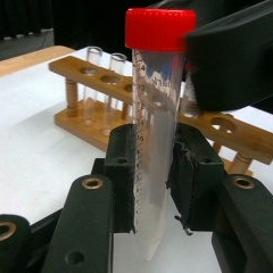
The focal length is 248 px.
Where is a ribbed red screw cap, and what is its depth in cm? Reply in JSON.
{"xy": [161, 29], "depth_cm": 6.5}
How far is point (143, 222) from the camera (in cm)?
10.1
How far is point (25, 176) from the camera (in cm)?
25.5
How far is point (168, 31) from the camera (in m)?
0.065
